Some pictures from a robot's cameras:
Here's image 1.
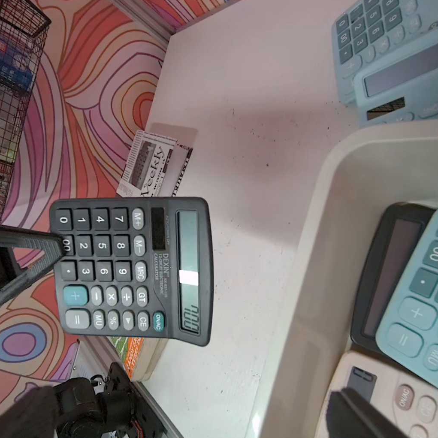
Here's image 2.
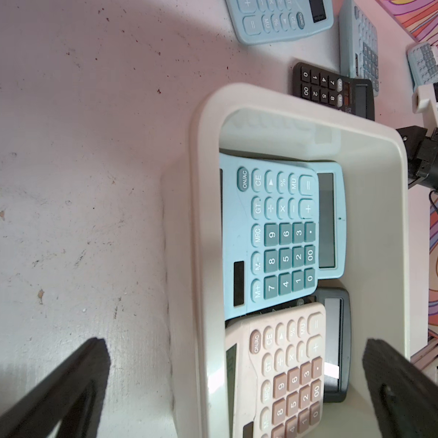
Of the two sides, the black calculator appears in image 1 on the left.
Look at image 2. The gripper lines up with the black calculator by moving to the right.
